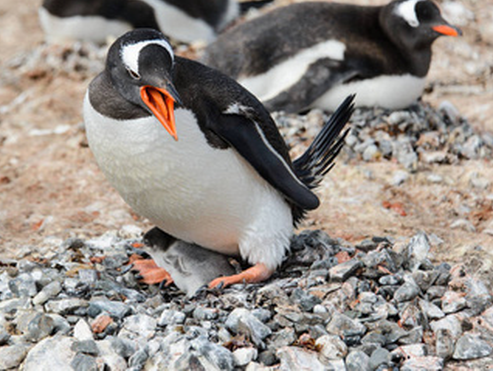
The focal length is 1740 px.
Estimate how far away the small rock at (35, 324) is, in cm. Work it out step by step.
Edge pixels: (16, 326), (54, 326)
True size ≈ 12.6 cm
Apparent size = 54 - 16 = 38 px
Distance from the camera = focal length × true size / apparent size = 1740 × 12.6 / 38 = 576.9 cm
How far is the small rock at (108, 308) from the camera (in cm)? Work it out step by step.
Edge pixels: (88, 303), (130, 310)
True size ≈ 14.7 cm
Apparent size = √((130 - 88)² + (310 - 303)²) = 43 px
Distance from the camera = focal length × true size / apparent size = 1740 × 14.7 / 43 = 594.8 cm
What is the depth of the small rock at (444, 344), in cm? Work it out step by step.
Edge pixels: (445, 328), (445, 360)
True size ≈ 10.0 cm
Apparent size = 360 - 328 = 32 px
Distance from the camera = focal length × true size / apparent size = 1740 × 10.0 / 32 = 543.8 cm
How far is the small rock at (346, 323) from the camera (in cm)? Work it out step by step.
Edge pixels: (328, 322), (365, 331)
True size ≈ 12.4 cm
Apparent size = √((365 - 328)² + (331 - 322)²) = 38 px
Distance from the camera = focal length × true size / apparent size = 1740 × 12.4 / 38 = 567.8 cm
